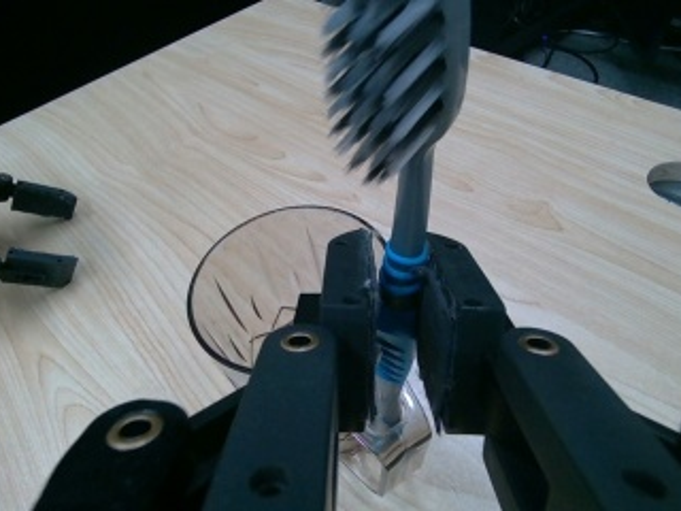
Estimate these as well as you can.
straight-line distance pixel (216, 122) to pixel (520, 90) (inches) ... 11.0
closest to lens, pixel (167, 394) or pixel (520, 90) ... pixel (167, 394)
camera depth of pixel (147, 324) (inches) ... 11.5
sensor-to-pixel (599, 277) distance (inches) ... 10.6
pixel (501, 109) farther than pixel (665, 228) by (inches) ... 4.1
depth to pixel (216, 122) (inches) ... 17.1
